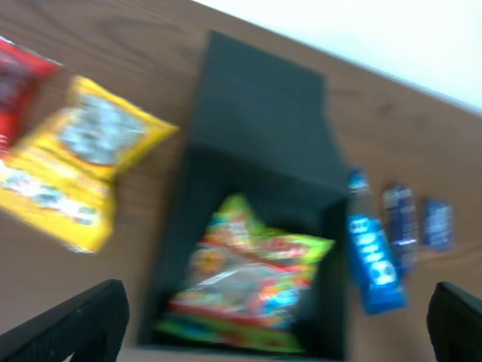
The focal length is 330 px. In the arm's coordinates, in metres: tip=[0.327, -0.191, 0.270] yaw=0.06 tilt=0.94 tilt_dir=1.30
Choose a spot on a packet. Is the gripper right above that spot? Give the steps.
Packet: pixel (49, 182)
Going straight down, the gripper lands at: (161, 317)
Error right in the image ≈ -0.119 m
Error up in the image ≈ 0.114 m
Image right, in the arm's axes = (cos(yaw), sin(yaw)) = (cos(0.06), sin(0.06)) = (0.998, 0.060)
Image up, in the arm's axes = (-sin(yaw), cos(yaw)) = (-0.060, 0.998)
Move = error right * image right + error up * image up = -0.119 * (0.998, 0.060) + 0.114 * (-0.060, 0.998) = (-0.126, 0.107) m
New position = tip + move = (0.327, -0.191) + (-0.126, 0.107) = (0.201, -0.084) m
Length of the move = sqrt((-0.126)^2 + 0.107^2) = 0.165 m
Lined up (within 0.02 m)? 0.165 >= 0.02, so no
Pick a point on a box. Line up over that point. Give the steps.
Box: pixel (260, 152)
Going straight down, the gripper lands at: (161, 317)
Error right in the image ≈ 0.074 m
Error up in the image ≈ 0.168 m
Image right, in the arm's axes = (cos(yaw), sin(yaw)) = (cos(0.06), sin(0.06)) = (0.998, 0.060)
Image up, in the arm's axes = (-sin(yaw), cos(yaw)) = (-0.060, 0.998)
Move = error right * image right + error up * image up = 0.074 * (0.998, 0.060) + 0.168 * (-0.060, 0.998) = (0.064, 0.172) m
New position = tip + move = (0.327, -0.191) + (0.064, 0.172) = (0.391, -0.019) m
Length of the move = sqrt(0.064^2 + 0.172^2) = 0.184 m
Already lined up (within 0.02 m)? 0.184 >= 0.02, so no
